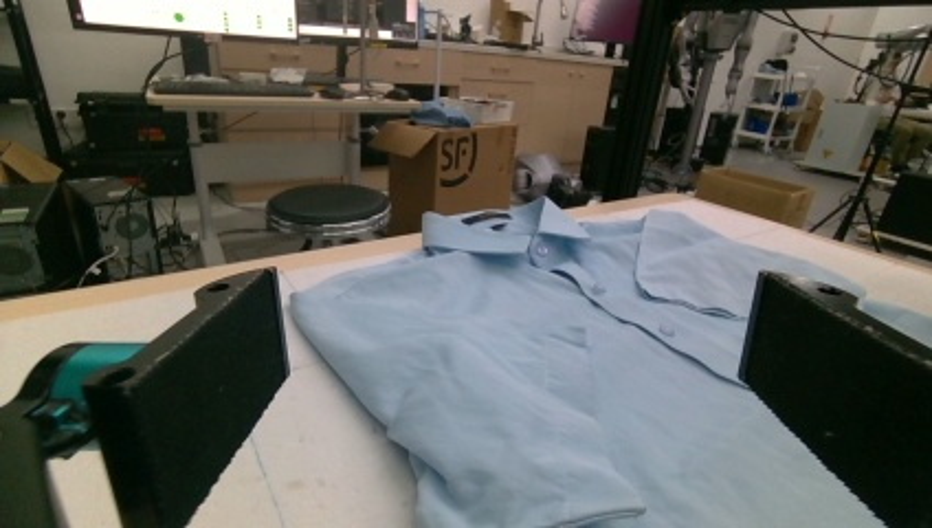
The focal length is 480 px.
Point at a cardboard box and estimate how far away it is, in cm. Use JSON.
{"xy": [451, 163], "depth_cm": 189.5}
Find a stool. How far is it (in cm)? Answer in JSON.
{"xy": [330, 212], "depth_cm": 118.3}
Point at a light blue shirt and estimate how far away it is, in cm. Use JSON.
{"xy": [533, 346], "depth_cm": 29.9}
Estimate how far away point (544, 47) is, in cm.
351.2
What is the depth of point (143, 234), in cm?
146.4
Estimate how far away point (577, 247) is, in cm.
44.7
